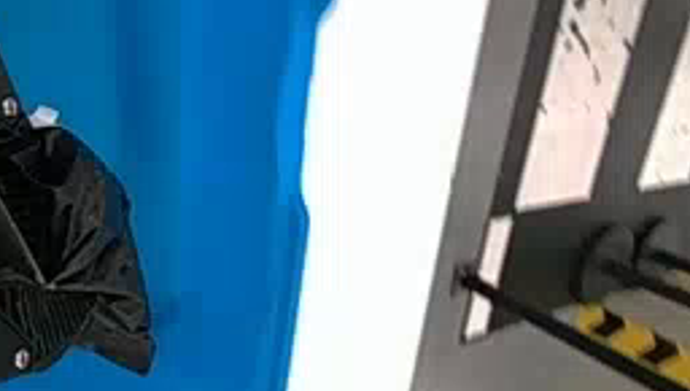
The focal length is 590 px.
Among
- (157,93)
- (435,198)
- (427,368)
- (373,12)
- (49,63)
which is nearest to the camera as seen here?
(49,63)

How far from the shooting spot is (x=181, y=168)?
28.8 cm

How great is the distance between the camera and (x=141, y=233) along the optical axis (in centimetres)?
29.0

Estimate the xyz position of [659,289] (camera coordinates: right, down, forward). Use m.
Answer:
(1.086, 0.334, 2.150)

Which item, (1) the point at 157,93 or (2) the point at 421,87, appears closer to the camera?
(1) the point at 157,93

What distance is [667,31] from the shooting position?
6.751 ft

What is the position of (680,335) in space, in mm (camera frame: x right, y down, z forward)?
(1197, 509, 2213)

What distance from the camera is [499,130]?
1698 millimetres

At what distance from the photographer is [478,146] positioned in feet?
5.451

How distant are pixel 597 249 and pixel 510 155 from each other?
71.4cm

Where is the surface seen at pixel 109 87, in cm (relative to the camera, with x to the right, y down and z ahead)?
(-10.8, -4.9, 25.8)

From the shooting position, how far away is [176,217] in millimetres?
295

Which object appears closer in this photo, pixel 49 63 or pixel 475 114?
pixel 49 63

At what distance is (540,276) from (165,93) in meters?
2.005

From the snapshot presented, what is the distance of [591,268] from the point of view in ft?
7.418

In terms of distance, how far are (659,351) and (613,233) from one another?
0.443 m

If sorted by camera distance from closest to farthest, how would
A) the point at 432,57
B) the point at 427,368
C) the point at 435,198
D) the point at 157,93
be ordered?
the point at 157,93 → the point at 432,57 → the point at 435,198 → the point at 427,368

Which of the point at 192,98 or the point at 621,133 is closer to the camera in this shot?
the point at 192,98

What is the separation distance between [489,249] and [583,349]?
0.438m

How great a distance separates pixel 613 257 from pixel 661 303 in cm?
32.6

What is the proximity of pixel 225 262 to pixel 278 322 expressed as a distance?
0.130 ft

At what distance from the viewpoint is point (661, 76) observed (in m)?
2.146

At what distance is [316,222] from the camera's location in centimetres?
36.0
